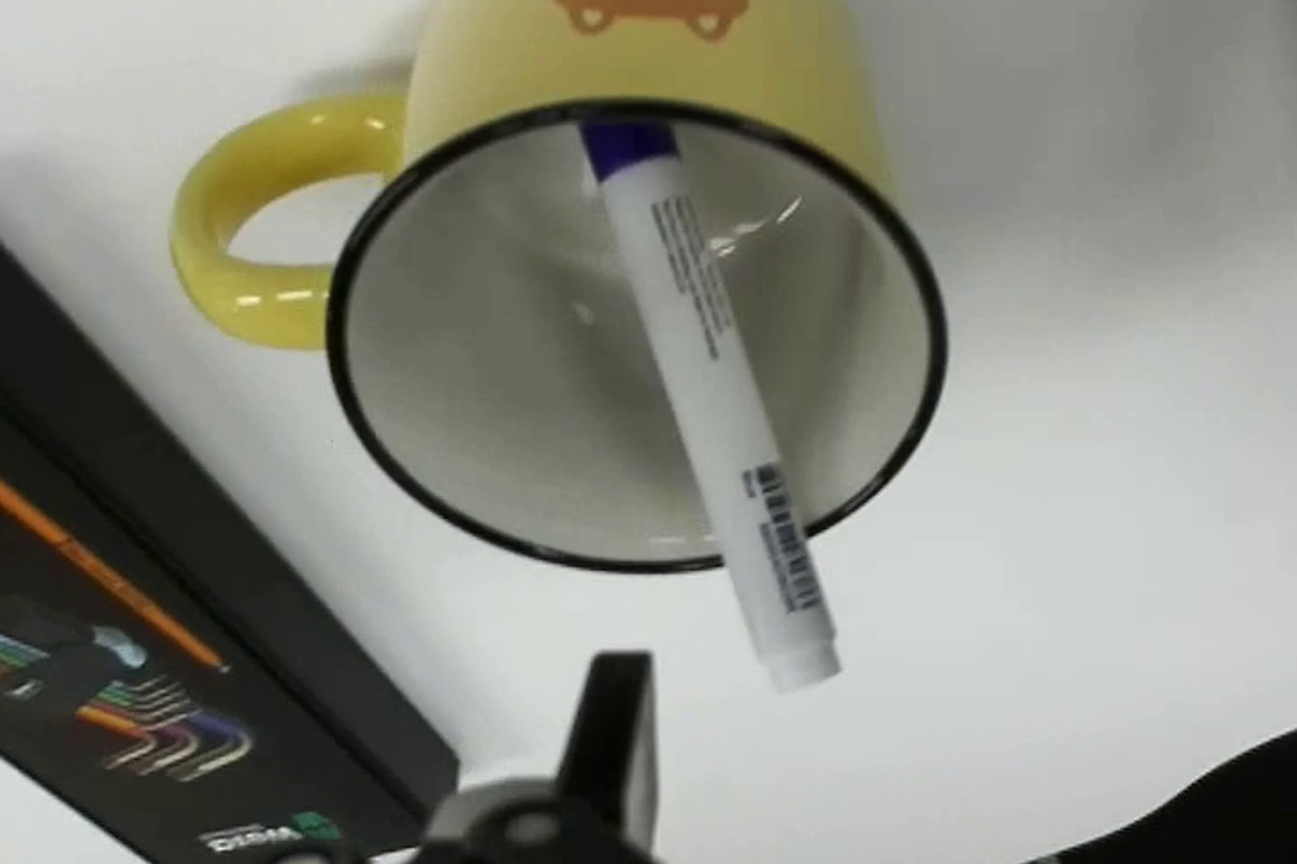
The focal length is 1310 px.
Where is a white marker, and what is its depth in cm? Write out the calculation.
Pixel: (712, 369)
Edge pixels: (672, 413), (755, 386)
Apparent span = √((755 - 672)² + (413 - 386)²) = 87 px
Actual span ≈ 1.5 cm
Depth = focal length · actual span / apparent span = 1310 · 1.5 / 87 = 22.6 cm
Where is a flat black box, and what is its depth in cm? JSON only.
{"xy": [13, 507], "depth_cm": 29.9}
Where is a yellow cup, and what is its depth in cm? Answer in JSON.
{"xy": [494, 59], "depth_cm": 19.1}
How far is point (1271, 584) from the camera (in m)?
0.402
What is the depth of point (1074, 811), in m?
0.501
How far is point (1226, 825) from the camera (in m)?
0.633
